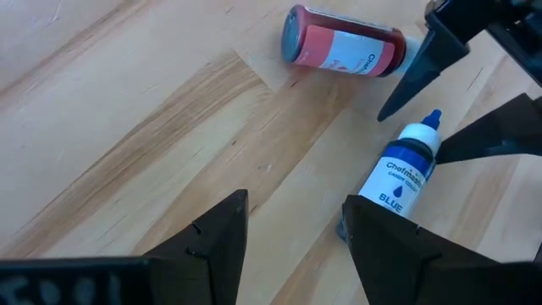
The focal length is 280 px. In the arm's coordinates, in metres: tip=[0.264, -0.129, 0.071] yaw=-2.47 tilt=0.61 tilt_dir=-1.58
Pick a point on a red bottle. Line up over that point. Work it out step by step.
Red bottle: at (343, 53)
Where the gripper would land: (246, 197)
Error right in the picture ≈ 0.051 m
Error up in the picture ≈ 0.090 m
Picture right, in the arm's axes = (cos(yaw), sin(yaw)) = (cos(-2.47), sin(-2.47)) = (-0.783, -0.622)
Picture up, in the arm's axes = (-sin(yaw), cos(yaw)) = (0.622, -0.783)
Move = error right × picture right + error up × picture up = 0.051 × (-0.783, -0.622) + 0.090 × (0.622, -0.783) = (0.016, -0.102) m
Target = tip + move = (0.264, -0.129) + (0.016, -0.102) = (0.280, -0.231) m
Length of the move = √(0.016² + (-0.102)²) = 0.103 m
Lined up already (within 0.02 m)? 0.103 ≥ 0.02, so no
